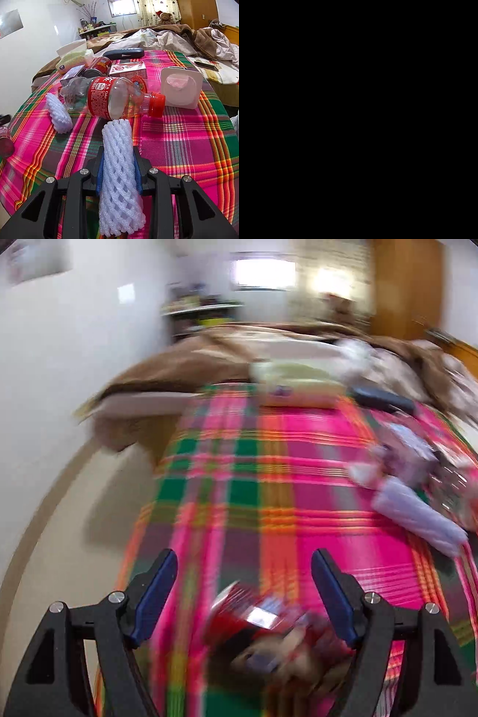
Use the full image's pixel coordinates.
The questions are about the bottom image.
**Question:** The spot at pixel [117, 409] — depth? Reply in plain English.
**Answer:** 51.8 cm or so.

**Question:** Is the spot at pixel [193, 480] or is the spot at pixel [237, 521] the farther one from the camera? Reply in plain English.
**Answer:** The spot at pixel [193, 480] is the more distant one.

**Question:** Who is nearer to the camera, the spot at pixel [399, 526] or the spot at pixel [91, 397]? Reply in plain English.
**Answer:** It's the spot at pixel [399, 526].

**Question:** How far into the scene is the spot at pixel [402, 562], counting from the camera? Reply in plain English.
**Answer:** The depth is 15.5 cm.

**Question:** Report the depth value at the spot at pixel [82, 530]. Reply in plain English.
**Answer:** Roughly 85.9 cm from the viewpoint.

**Question:** how far apart the spot at pixel [91, 397] and the spot at pixel [82, 530]
Reply in plain English.
**Answer:** Just about 77.8 cm.

**Question:** In three-dimensional space, how far apart are the spot at pixel [402, 562] and the spot at pixel [193, 480]? Reply in plain English.
**Answer:** ~22.3 cm

